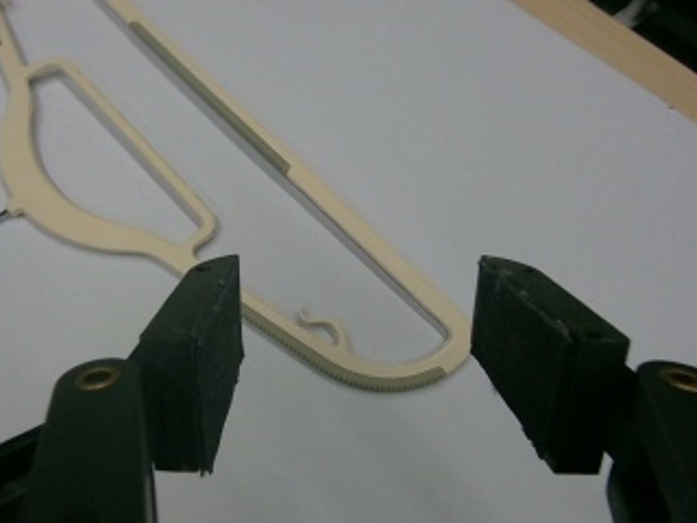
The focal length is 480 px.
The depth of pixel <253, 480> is 19.9 centimeters.
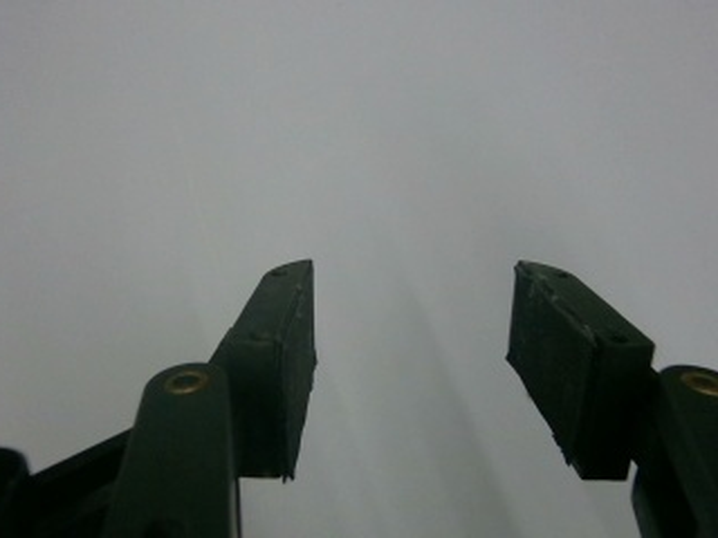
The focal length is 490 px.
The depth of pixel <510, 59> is 25.4 centimeters.
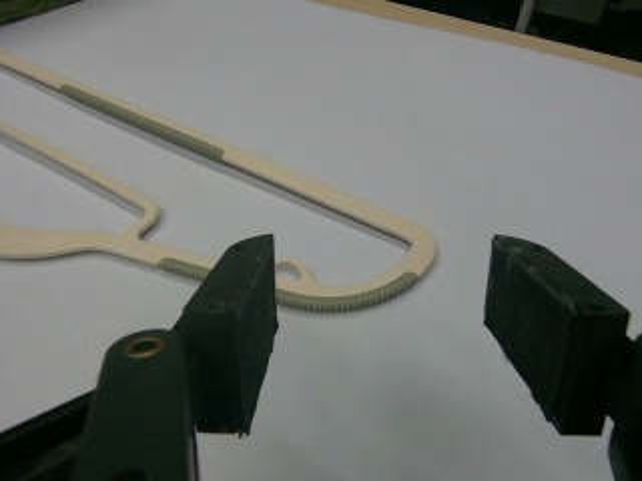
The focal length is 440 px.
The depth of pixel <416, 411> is 16.4 centimeters.
